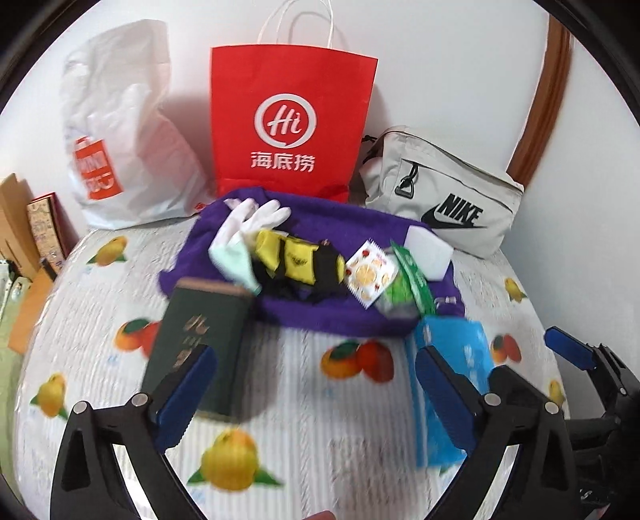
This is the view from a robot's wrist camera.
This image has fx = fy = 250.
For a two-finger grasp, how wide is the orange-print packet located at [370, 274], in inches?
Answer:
It's about 2.6in across.
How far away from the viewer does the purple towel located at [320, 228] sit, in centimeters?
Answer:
38.6cm.
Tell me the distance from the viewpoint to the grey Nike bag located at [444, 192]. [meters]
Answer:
0.361m.
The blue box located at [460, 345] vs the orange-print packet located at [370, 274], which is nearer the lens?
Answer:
Looks like the blue box.
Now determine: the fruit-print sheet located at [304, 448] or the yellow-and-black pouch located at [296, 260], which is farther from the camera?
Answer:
The yellow-and-black pouch, by depth.
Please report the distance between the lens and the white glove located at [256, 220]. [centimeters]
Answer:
Roughly 32.1cm.
